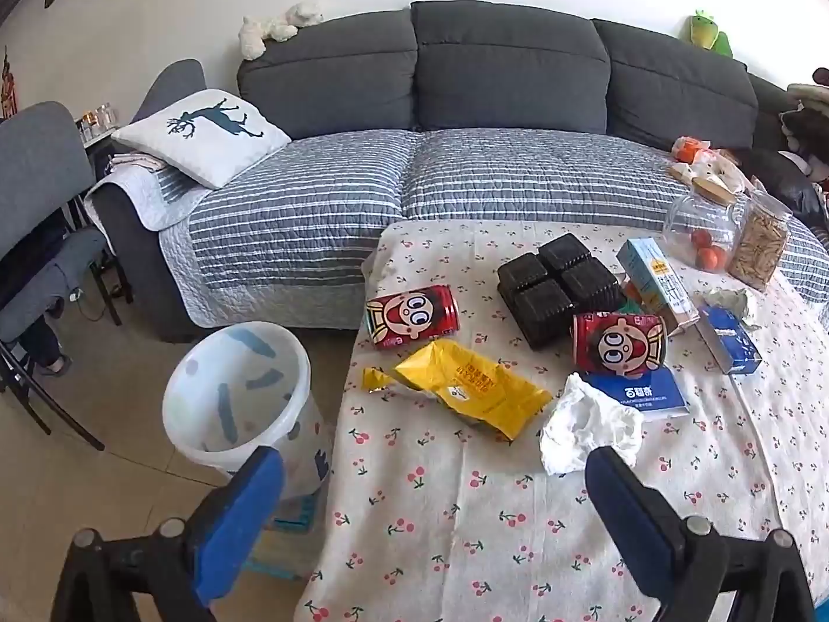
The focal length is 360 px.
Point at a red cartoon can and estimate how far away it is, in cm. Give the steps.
Position in the image: (411, 316)
Edges: (366, 325), (457, 307)
Size in the image = √((457 - 366)² + (325 - 307)²) = 93 px
True size ≈ 8.5 cm
Distance = focal length · true size / size in the image = 360 · 8.5 / 93 = 32.9 cm
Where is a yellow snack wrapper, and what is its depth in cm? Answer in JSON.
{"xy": [473, 390], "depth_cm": 30.5}
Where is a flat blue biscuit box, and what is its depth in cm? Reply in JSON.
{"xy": [648, 396], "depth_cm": 27.7}
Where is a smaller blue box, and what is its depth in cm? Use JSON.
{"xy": [730, 340], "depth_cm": 30.2}
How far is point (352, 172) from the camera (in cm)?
59.7
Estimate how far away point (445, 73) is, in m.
0.797
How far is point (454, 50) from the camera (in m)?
0.764
